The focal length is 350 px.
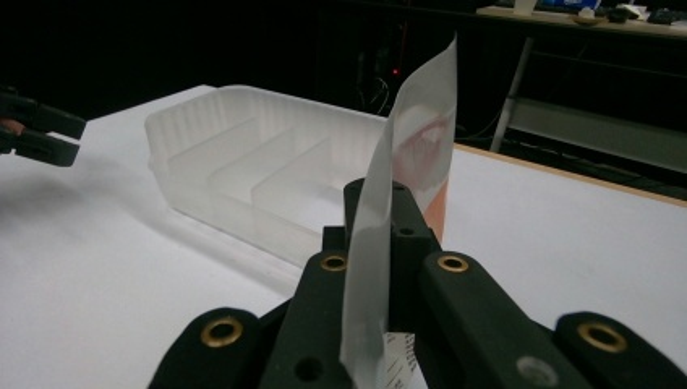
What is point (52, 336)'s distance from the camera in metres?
0.241

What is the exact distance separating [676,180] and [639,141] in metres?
0.310

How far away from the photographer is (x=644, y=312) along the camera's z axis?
27.6 cm

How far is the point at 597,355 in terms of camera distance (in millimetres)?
50

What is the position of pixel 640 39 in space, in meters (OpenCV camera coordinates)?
(0.699, -0.362, 0.821)

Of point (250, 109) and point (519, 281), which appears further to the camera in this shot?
point (250, 109)

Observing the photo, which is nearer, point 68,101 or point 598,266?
point 598,266

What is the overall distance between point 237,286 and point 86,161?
30.4cm

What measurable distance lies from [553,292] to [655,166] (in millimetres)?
1741

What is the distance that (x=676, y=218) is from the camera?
15.00 inches

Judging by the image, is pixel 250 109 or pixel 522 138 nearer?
pixel 250 109

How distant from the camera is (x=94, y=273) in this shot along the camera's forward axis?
0.950ft

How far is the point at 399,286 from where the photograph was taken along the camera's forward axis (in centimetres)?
7.9

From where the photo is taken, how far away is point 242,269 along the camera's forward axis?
29.8cm

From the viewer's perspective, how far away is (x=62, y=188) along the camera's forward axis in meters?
0.388

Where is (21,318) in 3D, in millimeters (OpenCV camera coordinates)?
(-231, 89, 252)

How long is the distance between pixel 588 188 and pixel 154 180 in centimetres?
51.6
